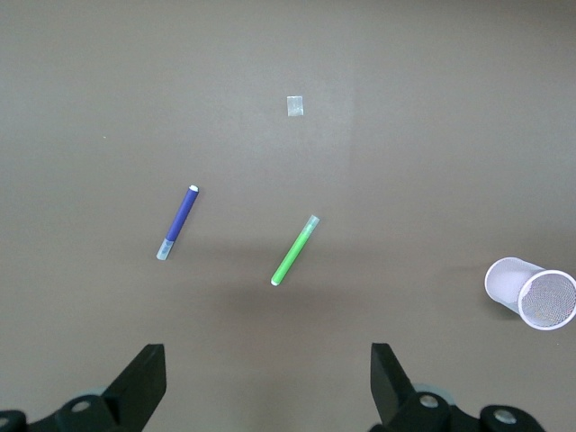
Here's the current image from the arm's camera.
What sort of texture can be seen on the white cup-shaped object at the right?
It has a fine mesh texture, like a grid of tiny holes.
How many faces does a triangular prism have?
A triangular prism has five faces: two triangles and three quadrilaterals.
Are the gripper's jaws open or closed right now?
Wide open
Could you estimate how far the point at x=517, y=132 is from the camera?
about 55.4 centimeters
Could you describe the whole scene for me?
A blue-purple marker and a green marker lie apart on a plain grey-brown surface, with a small pale square patch above them. A white mesh cup lies on its side at the right, and two black gripper fingers reach in from the bottom edge.
